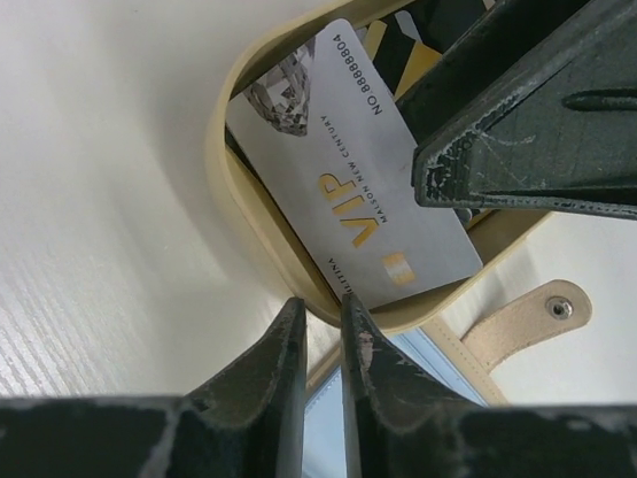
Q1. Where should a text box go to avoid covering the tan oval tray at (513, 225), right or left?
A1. Left

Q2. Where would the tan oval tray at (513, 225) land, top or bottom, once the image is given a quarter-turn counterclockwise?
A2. Top

